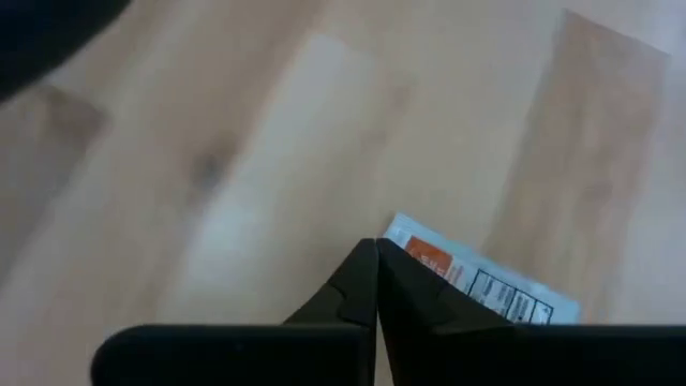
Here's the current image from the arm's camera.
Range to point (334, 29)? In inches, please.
The z-distance from the camera to point (334, 29) is 5.1 in.

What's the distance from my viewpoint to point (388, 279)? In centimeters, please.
Measured from the camera, point (388, 279) is 8.3 cm away.

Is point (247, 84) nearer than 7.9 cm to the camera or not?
No.

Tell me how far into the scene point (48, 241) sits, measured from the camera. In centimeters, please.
The camera is separated from point (48, 241) by 10.4 cm.

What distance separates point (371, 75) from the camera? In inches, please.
Point (371, 75) appears at a camera distance of 5.0 in.

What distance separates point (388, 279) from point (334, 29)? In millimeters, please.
The straight-line distance between point (388, 279) and point (334, 29) is 95 mm.

